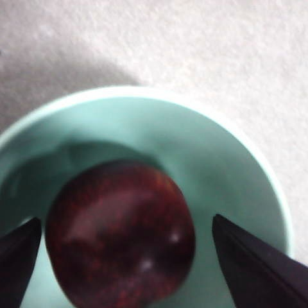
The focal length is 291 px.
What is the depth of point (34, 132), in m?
0.102
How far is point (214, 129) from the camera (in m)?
0.112
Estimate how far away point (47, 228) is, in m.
0.113
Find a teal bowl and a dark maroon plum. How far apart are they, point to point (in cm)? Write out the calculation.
Teal bowl: at (129, 122), depth ≈ 12.5 cm
Dark maroon plum: at (120, 235), depth ≈ 10.0 cm
Offset across the image ≈ 4.2 cm
Depth offset = 12.5 - 10.0 = 2.5 cm
Total distance = √(offset across the image² + depth offset²) = √(4.2² + 2.5²) = 4.9 cm
